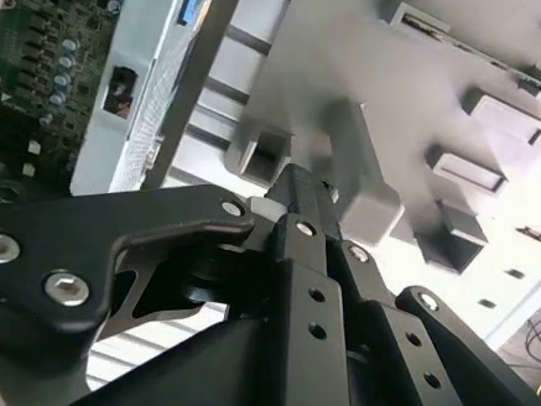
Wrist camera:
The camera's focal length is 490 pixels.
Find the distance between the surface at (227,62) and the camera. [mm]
approximately 347 mm
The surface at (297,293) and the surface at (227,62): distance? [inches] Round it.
approximately 11 in
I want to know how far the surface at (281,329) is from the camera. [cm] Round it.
approximately 8 cm
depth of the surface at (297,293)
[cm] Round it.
approximately 9 cm
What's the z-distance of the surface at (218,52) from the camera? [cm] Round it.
approximately 34 cm
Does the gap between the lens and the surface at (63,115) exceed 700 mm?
no
